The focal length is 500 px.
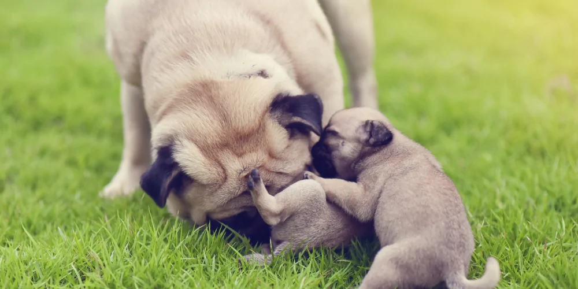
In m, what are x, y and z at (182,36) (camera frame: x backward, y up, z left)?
(-3.03, 0.66, 0.65)

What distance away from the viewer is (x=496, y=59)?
283 inches

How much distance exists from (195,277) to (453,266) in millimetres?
1209

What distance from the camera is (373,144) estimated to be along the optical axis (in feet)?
9.39

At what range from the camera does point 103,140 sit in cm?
507

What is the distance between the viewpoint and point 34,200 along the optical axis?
373 cm

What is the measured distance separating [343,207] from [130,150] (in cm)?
230

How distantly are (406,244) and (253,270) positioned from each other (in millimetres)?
741

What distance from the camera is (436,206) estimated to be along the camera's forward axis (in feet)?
7.80

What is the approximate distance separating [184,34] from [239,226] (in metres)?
1.22

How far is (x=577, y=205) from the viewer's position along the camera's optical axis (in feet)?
10.7

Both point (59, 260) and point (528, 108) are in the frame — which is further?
point (528, 108)

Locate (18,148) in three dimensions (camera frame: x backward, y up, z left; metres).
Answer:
(-4.69, -0.04, 2.54)

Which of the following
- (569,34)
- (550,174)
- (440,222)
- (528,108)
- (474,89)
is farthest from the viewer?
(569,34)

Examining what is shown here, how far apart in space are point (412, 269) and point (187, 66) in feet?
5.42

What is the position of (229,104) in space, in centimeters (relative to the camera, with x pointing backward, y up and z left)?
(-261, 21, 31)

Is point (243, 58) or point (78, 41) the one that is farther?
point (78, 41)

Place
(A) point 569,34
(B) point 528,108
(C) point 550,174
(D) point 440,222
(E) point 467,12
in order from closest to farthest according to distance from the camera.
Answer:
1. (D) point 440,222
2. (C) point 550,174
3. (B) point 528,108
4. (A) point 569,34
5. (E) point 467,12

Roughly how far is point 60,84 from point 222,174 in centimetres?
443

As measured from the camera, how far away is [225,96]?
8.64 feet

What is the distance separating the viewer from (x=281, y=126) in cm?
270

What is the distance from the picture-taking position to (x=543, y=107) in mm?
5125
